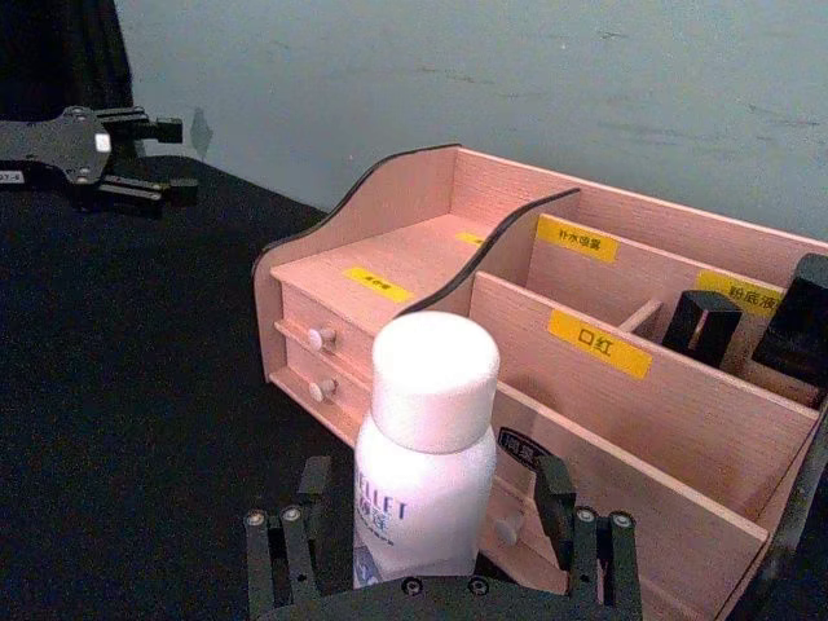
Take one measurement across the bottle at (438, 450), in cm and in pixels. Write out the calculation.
Physical size ≈ 4.1 cm
Opposite edges: (356, 447), (494, 453)
Apparent size = √((494 − 356)² + (453 − 447)²) = 138 px
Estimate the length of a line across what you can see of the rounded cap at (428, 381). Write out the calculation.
Physical size ≈ 3.3 cm
Opposite edges: (375, 381), (496, 383)
Apparent size = √((496 − 375)² + (383 − 381)²) = 121 px
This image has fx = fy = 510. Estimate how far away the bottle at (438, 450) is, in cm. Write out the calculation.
Distance from the camera = focal length × physical size ÷ apparent size = 510 × 4.1 ÷ 138 = 15.2 cm
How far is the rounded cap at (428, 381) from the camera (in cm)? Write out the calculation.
Distance from the camera = focal length × physical size ÷ apparent size = 510 × 3.3 ÷ 121 = 13.9 cm
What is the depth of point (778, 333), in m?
0.20
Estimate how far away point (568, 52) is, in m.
0.39
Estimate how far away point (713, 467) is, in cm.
21.8
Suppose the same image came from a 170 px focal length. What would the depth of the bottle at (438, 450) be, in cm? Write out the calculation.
Distance from the camera = focal length × physical size ÷ apparent size = 170 × 4.1 ÷ 138 = 5.1 cm
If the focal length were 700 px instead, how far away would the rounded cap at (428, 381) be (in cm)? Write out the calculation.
Distance from the camera = focal length × physical size ÷ apparent size = 700 × 3.3 ÷ 121 = 19.1 cm
